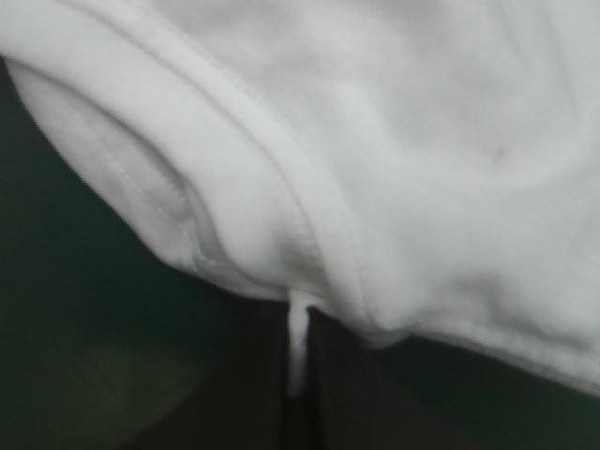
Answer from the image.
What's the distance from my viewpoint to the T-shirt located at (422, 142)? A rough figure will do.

The z-distance from the camera to the T-shirt located at (422, 142) is 5 inches.

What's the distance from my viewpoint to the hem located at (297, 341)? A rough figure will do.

The z-distance from the camera to the hem located at (297, 341) is 4 inches.

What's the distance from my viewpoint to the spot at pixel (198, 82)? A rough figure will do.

The z-distance from the camera to the spot at pixel (198, 82) is 4 inches.

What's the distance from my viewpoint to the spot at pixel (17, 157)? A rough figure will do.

The z-distance from the camera to the spot at pixel (17, 157) is 4 inches.

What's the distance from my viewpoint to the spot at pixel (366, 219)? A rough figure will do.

The z-distance from the camera to the spot at pixel (366, 219) is 4 inches.

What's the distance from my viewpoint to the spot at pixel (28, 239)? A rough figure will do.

The z-distance from the camera to the spot at pixel (28, 239) is 4 inches.

